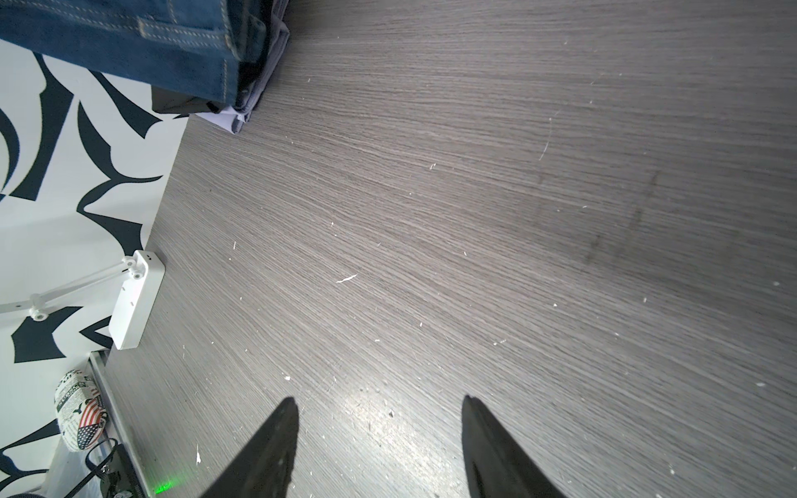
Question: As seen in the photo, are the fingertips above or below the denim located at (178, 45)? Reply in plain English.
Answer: The fingertips appear below the denim located at (178, 45) in the photo.

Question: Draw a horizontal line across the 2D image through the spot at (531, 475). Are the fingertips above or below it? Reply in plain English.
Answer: In the 2D image, the fingertips are above the spot at (531, 475).

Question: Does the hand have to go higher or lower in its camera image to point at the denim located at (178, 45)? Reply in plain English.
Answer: Head up to aim at the denim located at (178, 45).

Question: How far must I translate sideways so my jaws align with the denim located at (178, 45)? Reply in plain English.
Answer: 21.9 cm left.

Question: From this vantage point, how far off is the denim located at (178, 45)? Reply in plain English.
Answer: 29.2 cm or so.

